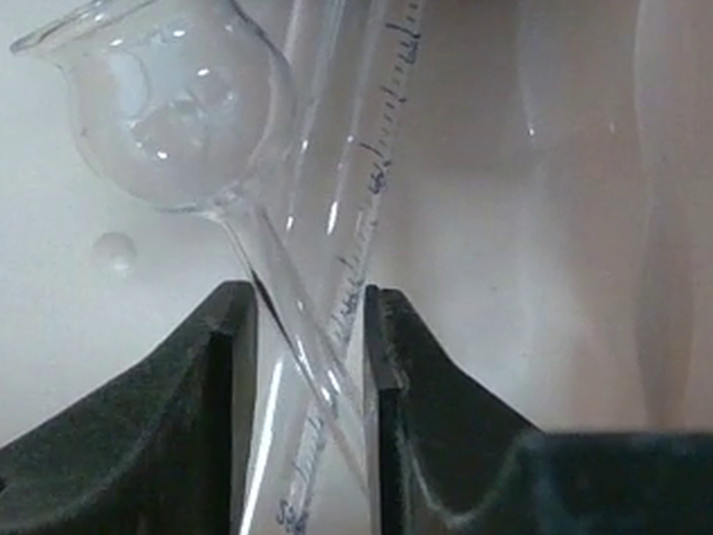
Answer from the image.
Q1. Of the two, pixel (520, 249) and pixel (118, 484), which one is farther back?
A1. Pixel (520, 249), by depth.

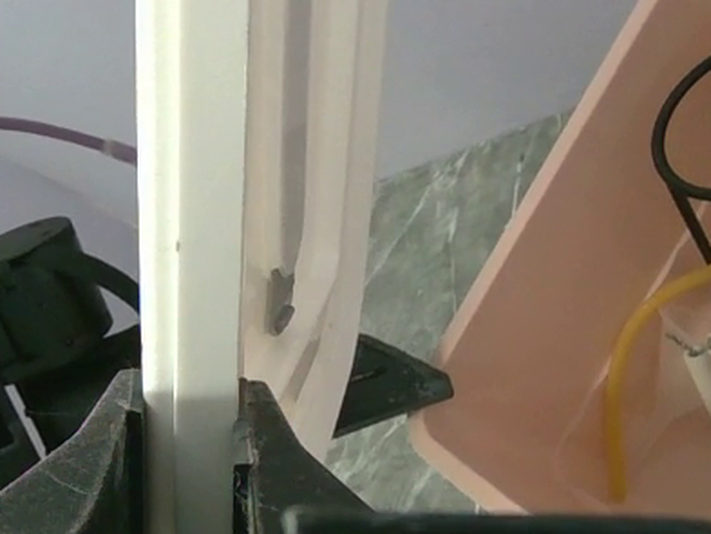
Q2. Of the two, pixel (259, 482) and pixel (659, 84), which one is farther back?
A2. Pixel (659, 84), by depth.

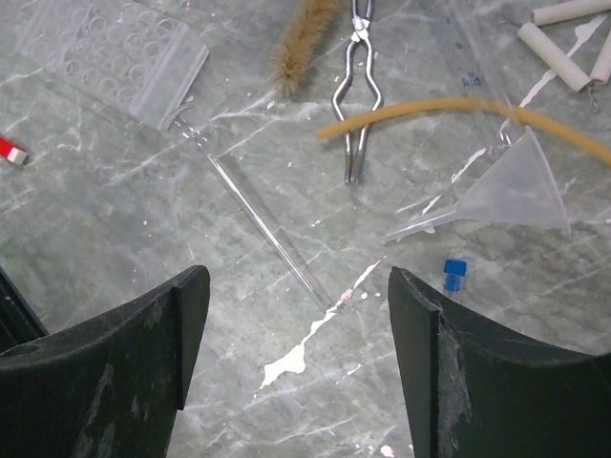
Q3. Of the two, pixel (289, 81) and pixel (136, 33), which one is farther back?
A3. Pixel (136, 33), by depth.

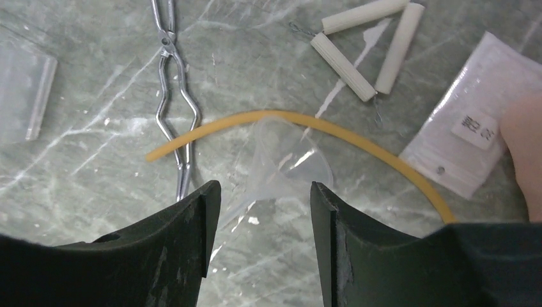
Q4. Of the two, pixel (488, 208) and pixel (64, 156), which one is farther back?
A4. Pixel (64, 156), by depth.

